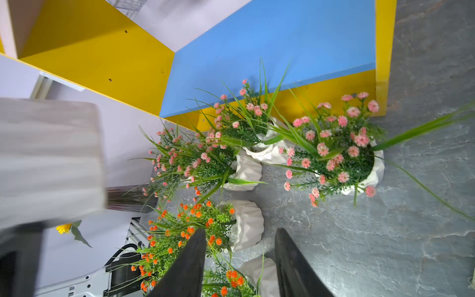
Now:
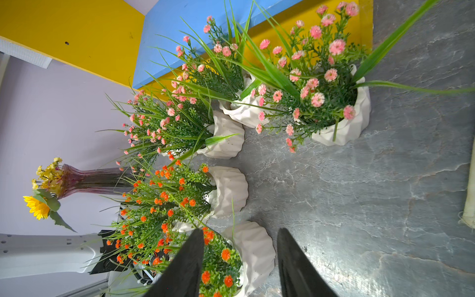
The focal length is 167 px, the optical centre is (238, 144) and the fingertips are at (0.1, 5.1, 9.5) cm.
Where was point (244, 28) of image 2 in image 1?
[273, 91]
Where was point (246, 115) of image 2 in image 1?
[267, 157]
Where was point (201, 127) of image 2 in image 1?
[226, 166]
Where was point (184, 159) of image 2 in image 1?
[209, 195]
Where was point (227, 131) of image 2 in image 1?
[247, 168]
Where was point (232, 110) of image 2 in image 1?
[255, 152]
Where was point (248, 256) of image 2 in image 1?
[266, 295]
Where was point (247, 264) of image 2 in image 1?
out of view
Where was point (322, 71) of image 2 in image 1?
[345, 146]
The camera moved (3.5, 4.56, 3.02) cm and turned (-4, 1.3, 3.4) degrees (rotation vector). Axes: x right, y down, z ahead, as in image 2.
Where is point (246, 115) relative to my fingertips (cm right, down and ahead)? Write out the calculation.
In image 1: (267, 157)
Lens distortion: small, but non-square pixels can throw off triangulation
Estimated depth ≈ 29.0 cm
Right of the camera ≈ 1.3 cm
Down from the camera ≈ -4.7 cm
Offset = (right, down, depth) − fingertips = (1.3, -4.7, 29.0) − (0.1, 5.1, 9.5) = (1.2, -9.8, 19.5) cm
Between the fingers? no
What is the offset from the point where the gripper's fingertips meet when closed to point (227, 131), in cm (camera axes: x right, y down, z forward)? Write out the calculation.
In image 1: (247, 168)
Lens distortion: small, but non-square pixels can throw off triangulation
Estimated depth ≈ 31.8 cm
Right of the camera ≈ -2.2 cm
Down from the camera ≈ -2.3 cm
Offset = (right, down, depth) − fingertips = (-2.2, -2.3, 31.8) − (0.1, 5.1, 9.5) = (-2.3, -7.4, 22.3) cm
Between the fingers? no
